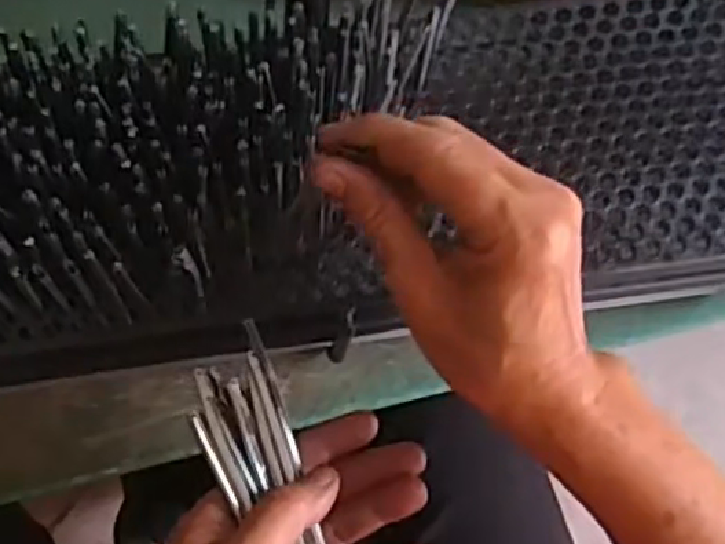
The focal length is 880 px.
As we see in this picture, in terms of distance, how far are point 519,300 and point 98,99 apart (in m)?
0.19

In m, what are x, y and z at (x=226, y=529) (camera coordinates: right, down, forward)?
(-0.053, 0.100, 0.332)

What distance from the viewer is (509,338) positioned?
0.963 feet

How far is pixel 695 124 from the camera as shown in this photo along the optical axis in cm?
44.1

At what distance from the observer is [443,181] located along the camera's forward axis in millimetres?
286

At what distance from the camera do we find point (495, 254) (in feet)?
0.93

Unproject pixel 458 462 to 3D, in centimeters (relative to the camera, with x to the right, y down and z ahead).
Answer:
(5.0, 10.3, 47.7)

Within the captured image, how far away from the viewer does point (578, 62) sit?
44.6 centimetres

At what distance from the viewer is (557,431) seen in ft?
1.02

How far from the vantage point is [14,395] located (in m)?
0.43

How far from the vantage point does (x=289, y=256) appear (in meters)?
0.39

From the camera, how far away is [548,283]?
286 millimetres

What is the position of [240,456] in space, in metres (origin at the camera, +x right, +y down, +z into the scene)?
(-0.050, 0.075, 0.347)
